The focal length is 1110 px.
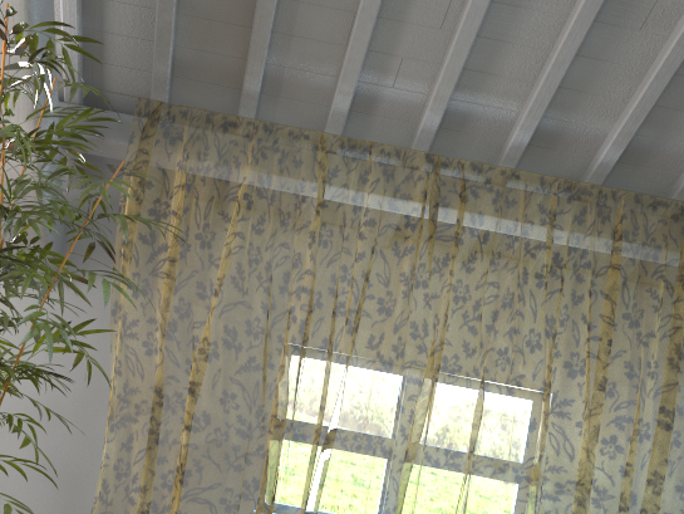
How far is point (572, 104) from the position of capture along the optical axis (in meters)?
5.22

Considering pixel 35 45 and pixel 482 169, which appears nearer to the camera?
pixel 35 45

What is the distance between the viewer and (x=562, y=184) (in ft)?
36.6

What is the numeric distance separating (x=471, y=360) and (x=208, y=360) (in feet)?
8.51

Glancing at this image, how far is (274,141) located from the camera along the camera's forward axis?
11496 mm

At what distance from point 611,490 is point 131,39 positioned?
23.5 feet

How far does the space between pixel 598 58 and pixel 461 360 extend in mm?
6253

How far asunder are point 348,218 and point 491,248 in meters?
1.77

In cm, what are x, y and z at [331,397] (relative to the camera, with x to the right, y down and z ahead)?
(-10, 138, 1090)

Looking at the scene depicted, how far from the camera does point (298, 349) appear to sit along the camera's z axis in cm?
1114

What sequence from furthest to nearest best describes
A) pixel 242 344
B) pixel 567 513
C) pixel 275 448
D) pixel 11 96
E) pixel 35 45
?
pixel 275 448 → pixel 242 344 → pixel 567 513 → pixel 11 96 → pixel 35 45

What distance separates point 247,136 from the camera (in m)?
11.6

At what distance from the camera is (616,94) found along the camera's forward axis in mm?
5140

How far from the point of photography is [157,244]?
11.8m

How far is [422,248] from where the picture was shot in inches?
449

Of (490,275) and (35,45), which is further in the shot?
(490,275)

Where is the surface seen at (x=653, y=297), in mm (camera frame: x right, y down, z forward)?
(2959, 395, 11017)

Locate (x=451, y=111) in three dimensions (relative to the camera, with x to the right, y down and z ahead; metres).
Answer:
(0.50, -0.68, 5.32)

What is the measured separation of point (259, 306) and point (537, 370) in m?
2.80

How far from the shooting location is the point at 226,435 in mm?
10954

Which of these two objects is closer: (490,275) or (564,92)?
(564,92)

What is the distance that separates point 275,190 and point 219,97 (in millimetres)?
6258

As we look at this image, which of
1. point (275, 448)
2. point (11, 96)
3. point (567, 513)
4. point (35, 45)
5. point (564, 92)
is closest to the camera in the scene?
point (35, 45)
